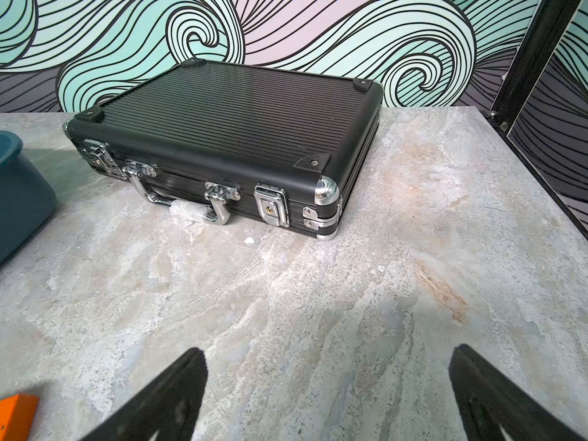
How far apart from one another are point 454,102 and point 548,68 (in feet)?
0.400

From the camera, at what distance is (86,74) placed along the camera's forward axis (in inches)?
17.10

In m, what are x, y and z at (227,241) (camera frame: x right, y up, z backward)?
(-0.059, -0.018, -0.235)

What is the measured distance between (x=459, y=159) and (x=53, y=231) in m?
0.446

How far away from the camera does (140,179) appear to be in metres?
0.260

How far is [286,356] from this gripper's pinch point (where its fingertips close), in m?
0.084

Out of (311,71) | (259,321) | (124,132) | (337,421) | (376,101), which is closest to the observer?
(337,421)

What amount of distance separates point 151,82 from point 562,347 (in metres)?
0.495

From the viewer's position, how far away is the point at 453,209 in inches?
9.49

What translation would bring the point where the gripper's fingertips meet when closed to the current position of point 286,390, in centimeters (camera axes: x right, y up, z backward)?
(-1.5, -5.0, -6.3)

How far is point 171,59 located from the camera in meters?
0.409

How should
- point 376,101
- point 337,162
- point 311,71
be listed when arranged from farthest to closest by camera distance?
point 311,71 > point 376,101 > point 337,162

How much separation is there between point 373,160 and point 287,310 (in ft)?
0.665

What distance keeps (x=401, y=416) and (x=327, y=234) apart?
132 mm

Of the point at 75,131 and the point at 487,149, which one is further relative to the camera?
the point at 487,149

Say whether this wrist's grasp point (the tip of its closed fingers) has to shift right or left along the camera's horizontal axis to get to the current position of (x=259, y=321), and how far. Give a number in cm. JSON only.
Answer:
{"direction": "left", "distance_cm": 3.5}

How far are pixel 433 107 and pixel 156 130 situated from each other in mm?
397

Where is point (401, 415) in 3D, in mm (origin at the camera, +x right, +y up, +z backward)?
(65, -109, -143)

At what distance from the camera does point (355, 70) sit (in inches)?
15.44

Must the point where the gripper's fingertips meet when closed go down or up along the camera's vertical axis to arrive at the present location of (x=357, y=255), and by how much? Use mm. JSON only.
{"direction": "up", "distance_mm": 21}

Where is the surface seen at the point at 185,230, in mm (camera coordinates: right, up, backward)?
(-101, -9, -248)

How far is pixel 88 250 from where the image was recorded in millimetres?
242

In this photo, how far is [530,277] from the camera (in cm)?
18.8

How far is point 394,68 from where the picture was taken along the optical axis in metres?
0.382

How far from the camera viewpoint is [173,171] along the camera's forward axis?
0.803 feet

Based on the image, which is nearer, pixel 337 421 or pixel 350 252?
pixel 337 421

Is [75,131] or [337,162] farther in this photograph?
[75,131]
